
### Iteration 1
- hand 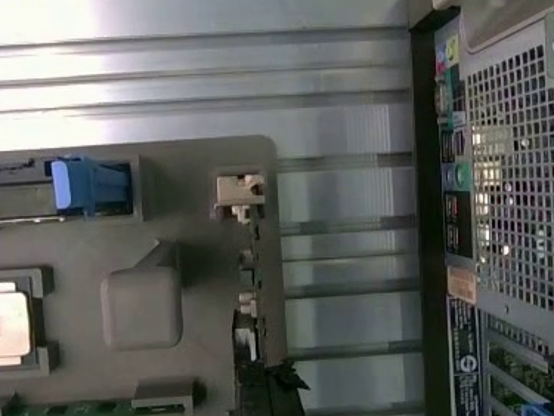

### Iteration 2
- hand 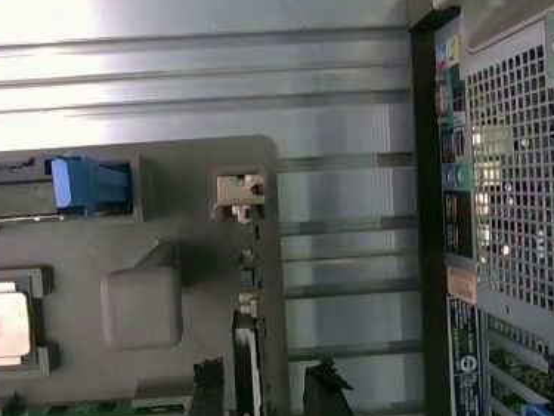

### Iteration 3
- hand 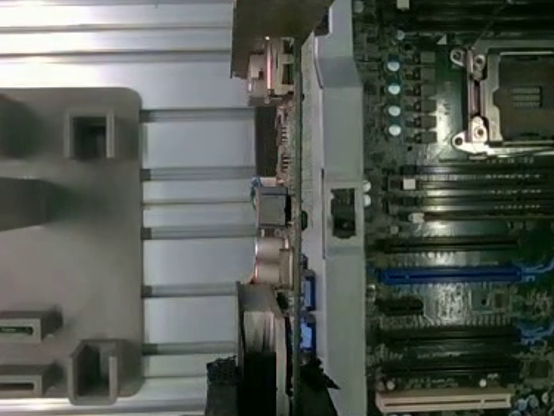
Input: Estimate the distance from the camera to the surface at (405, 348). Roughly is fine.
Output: 39 cm
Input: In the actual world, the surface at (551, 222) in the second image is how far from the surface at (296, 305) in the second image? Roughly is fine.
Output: 17 cm
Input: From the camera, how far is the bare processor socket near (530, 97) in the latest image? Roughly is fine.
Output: 39 cm
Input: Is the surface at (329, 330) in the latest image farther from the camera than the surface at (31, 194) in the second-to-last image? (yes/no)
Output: yes
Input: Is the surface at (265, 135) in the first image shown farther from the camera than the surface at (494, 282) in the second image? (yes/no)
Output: yes
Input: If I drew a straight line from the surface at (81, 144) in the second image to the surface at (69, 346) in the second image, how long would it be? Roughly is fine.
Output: 12 cm
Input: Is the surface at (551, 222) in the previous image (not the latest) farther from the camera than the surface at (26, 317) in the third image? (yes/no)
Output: no
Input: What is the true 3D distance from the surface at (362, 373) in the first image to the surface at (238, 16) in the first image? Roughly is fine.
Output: 24 cm
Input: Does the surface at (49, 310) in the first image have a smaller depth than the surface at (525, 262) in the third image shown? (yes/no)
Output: yes
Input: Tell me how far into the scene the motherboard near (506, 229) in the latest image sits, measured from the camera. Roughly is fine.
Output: 40 cm
